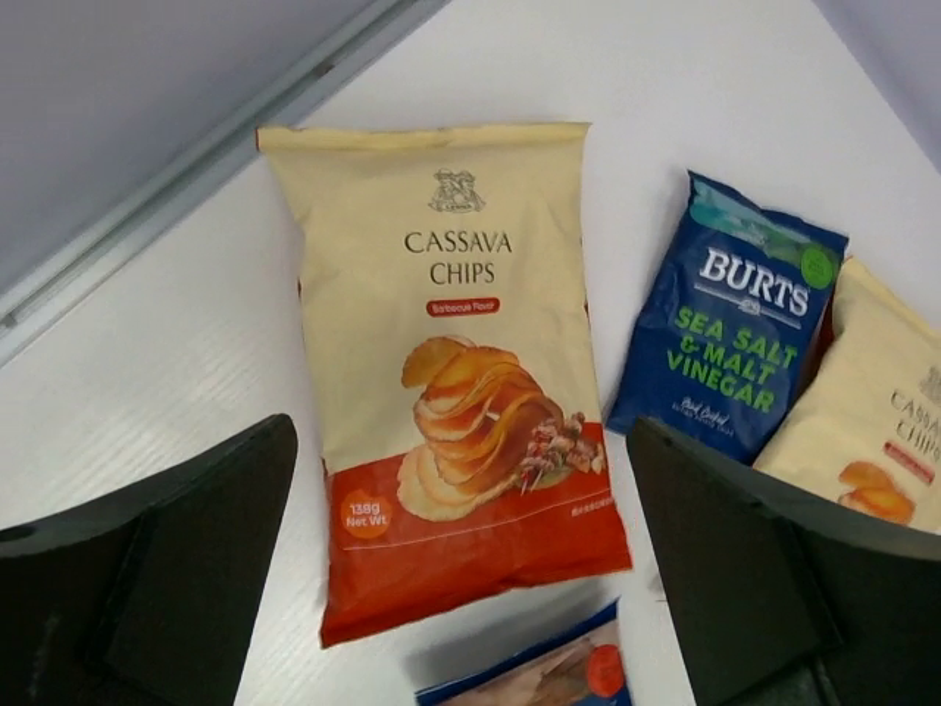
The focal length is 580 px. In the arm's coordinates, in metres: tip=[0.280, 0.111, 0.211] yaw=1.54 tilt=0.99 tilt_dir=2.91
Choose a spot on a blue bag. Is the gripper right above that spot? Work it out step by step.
Blue bag: at (577, 668)
Spot straight below the gripper: (377, 421)
Error right in the picture ≈ 0.128 m
Error up in the picture ≈ -0.148 m
Picture right, in the arm's axes = (cos(yaw), sin(yaw)) = (cos(1.54), sin(1.54)) = (0.031, 1.000)
Picture up, in the arm's axes = (-sin(yaw), cos(yaw)) = (-1.000, 0.031)
Move = error right × picture right + error up × picture up = 0.128 × (0.031, 1.000) + (-0.148) × (-1.000, 0.031) = (0.152, 0.123) m
Target = tip + move = (0.280, 0.111) + (0.152, 0.123) = (0.432, 0.234) m
Length of the move = √(0.152² + 0.123²) = 0.196 m
Lined up (within 0.02 m)? 0.196 ≥ 0.02, so no
